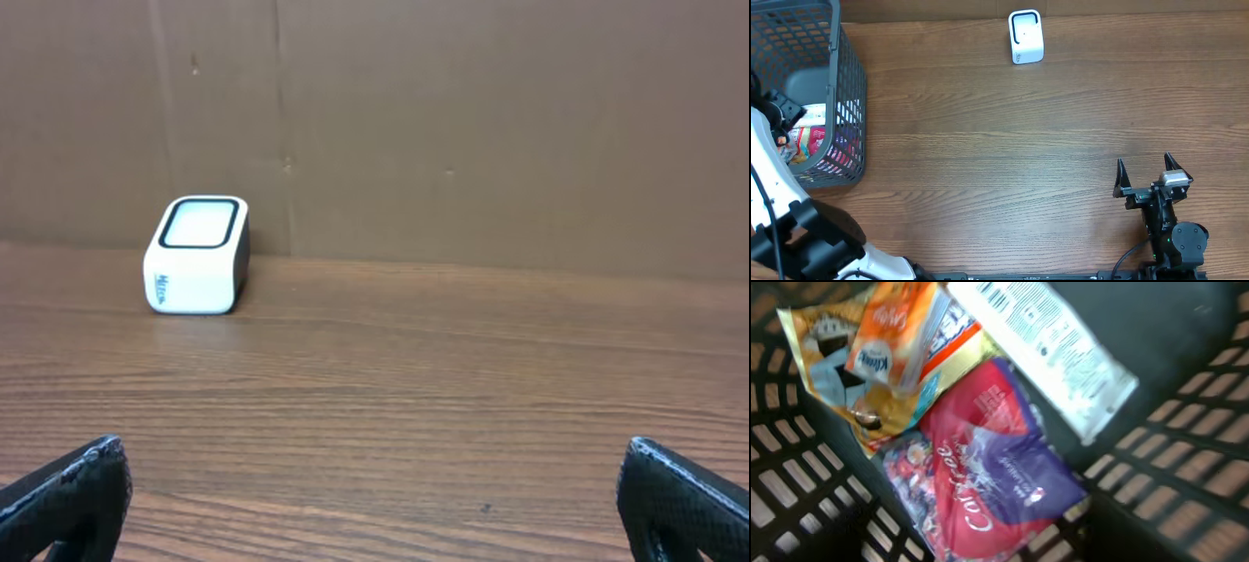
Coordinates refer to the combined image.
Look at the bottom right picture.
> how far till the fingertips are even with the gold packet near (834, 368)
0.144 m
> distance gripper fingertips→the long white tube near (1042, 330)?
0.171 m
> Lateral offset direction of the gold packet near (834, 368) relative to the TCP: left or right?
Left
